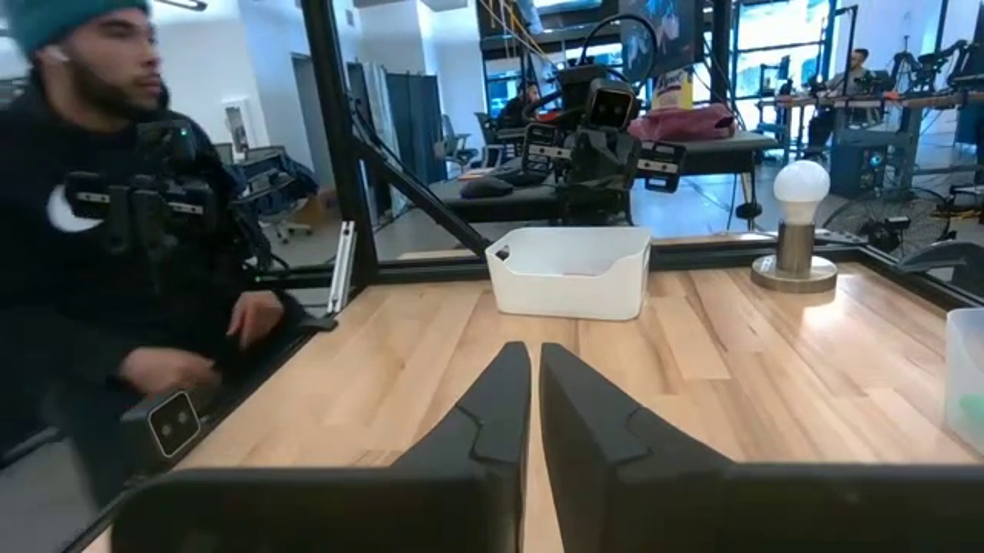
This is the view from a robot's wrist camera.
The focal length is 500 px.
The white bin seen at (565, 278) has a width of 0.18 m.
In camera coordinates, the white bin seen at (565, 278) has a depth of 0.59 m.
